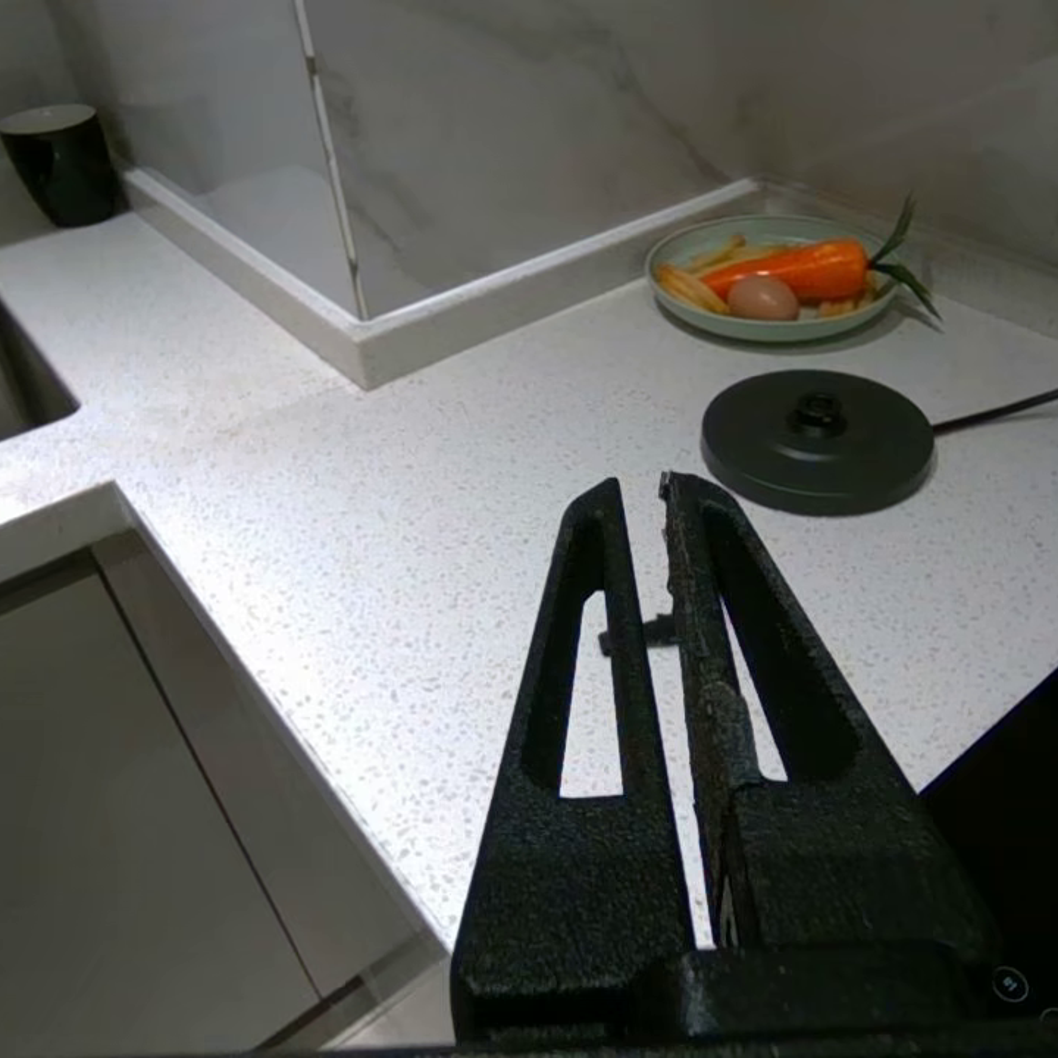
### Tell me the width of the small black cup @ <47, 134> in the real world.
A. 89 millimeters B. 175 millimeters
A. 89 millimeters

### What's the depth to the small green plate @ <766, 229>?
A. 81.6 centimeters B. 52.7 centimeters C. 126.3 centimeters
A. 81.6 centimeters

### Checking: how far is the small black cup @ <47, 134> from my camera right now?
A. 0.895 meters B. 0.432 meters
A. 0.895 meters

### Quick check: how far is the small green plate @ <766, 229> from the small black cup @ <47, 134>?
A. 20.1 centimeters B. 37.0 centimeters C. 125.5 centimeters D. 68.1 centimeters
D. 68.1 centimeters

